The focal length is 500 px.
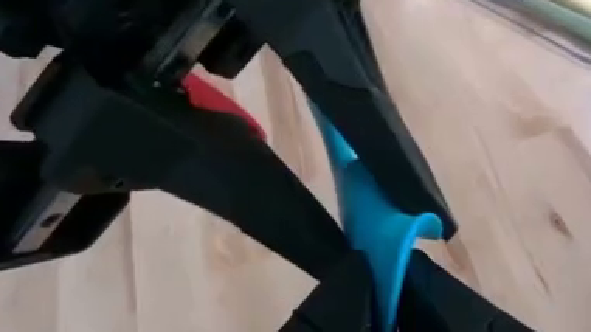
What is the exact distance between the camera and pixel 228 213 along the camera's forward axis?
0.392 ft

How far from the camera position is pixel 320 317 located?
7.2 cm

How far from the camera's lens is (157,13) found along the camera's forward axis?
0.403 ft

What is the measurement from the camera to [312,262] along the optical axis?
117 millimetres

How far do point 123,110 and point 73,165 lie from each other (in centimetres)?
1.7

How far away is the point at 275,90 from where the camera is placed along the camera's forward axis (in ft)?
1.319

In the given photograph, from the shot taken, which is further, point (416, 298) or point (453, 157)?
point (453, 157)

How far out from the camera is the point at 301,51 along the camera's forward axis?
0.359ft

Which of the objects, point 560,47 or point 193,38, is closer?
point 193,38

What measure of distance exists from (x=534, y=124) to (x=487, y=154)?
0.044 m

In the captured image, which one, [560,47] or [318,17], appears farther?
[560,47]

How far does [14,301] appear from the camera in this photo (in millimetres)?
319

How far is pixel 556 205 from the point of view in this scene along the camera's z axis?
0.301 m

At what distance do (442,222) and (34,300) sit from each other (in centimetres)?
29.2

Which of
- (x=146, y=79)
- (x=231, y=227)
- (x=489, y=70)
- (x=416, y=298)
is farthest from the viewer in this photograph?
(x=489, y=70)

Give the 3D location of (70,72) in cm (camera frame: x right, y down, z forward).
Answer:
(-5.0, -2.1, 12.0)

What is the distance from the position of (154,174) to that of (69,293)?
23.6cm

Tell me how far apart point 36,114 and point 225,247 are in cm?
20.9

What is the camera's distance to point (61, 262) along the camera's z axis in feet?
1.090

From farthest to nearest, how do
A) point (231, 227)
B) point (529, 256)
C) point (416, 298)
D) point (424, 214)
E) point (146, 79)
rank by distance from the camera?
1. point (231, 227)
2. point (529, 256)
3. point (146, 79)
4. point (424, 214)
5. point (416, 298)

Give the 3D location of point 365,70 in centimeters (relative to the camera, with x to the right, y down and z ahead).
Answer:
(1.5, -2.0, 10.9)

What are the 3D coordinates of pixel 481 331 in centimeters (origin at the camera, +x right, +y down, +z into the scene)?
(2.6, 2.3, 6.7)

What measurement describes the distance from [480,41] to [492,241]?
0.615 feet
